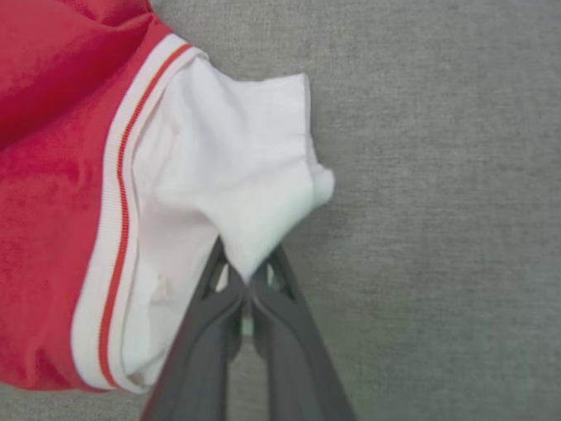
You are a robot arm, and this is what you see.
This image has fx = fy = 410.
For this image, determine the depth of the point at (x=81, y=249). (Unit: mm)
Depth: 145 mm.
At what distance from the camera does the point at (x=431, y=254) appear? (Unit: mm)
The camera is 149 mm from the point at (x=431, y=254).
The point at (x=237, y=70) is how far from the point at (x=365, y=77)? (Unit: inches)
roughly 2.1 in
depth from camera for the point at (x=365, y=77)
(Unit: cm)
It's 16.4 cm away.
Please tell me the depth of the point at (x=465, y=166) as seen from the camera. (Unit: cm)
15.4 cm or so.
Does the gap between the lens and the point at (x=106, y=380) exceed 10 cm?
Yes.
